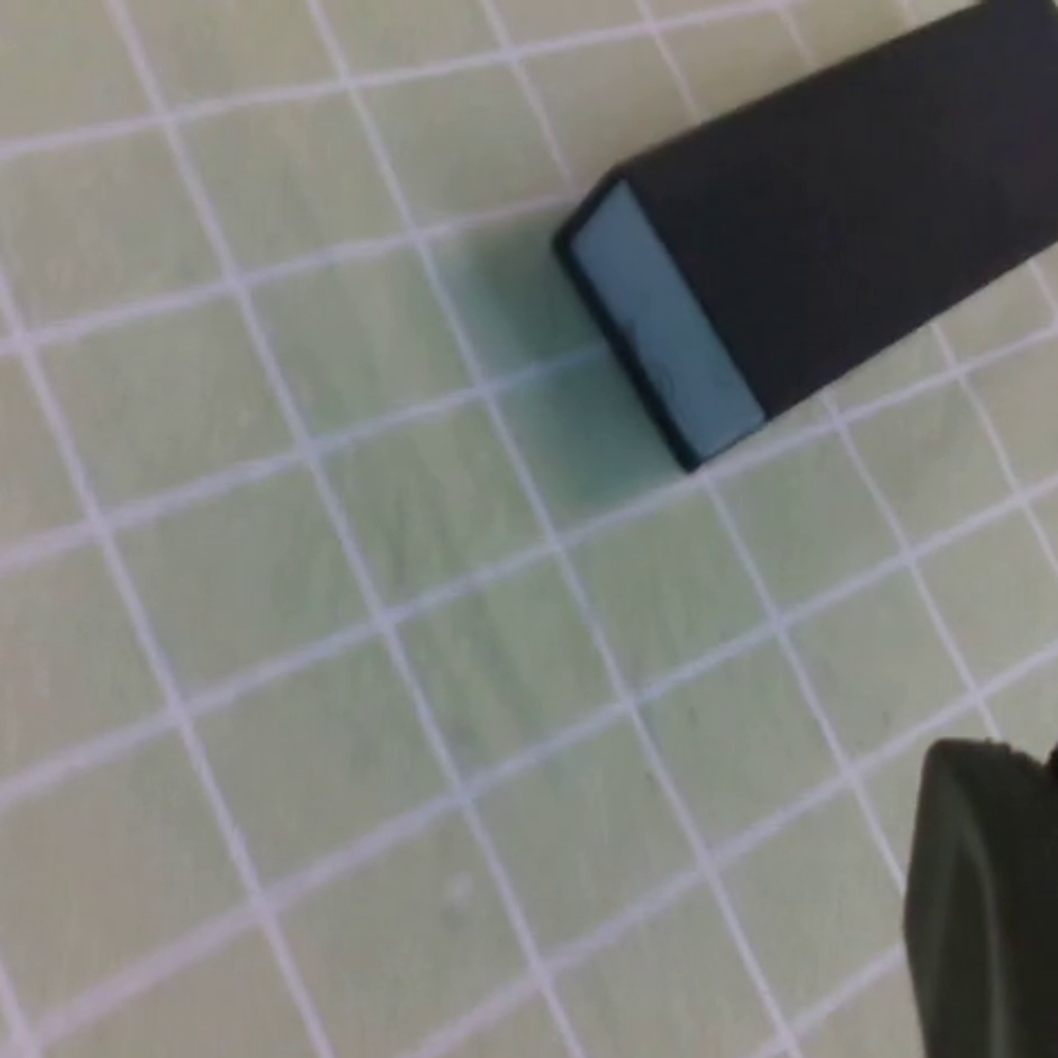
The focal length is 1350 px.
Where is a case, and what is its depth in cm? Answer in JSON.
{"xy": [859, 214], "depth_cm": 33.1}
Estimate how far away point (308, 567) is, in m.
0.294
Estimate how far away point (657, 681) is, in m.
0.319
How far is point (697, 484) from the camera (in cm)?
34.1
